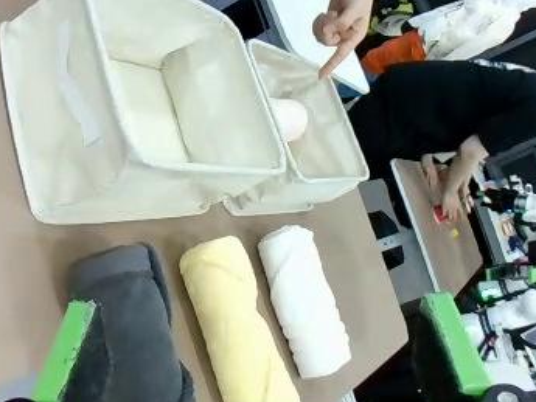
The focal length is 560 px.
The length of the white towel at pixel 305,303 is what (inches)? Digits only.
8.4

Can you measure the white towel at pixel 305,303 to the yellow towel at pixel 260,395 (inches)? Digits only.
7.5

How wide should I open the fingers to get around the white towel at pixel 305,303 (inches)? Digits only.
3.2

Which has the larger depth value, the yellow towel at pixel 260,395 or the white towel at pixel 305,303?
white towel

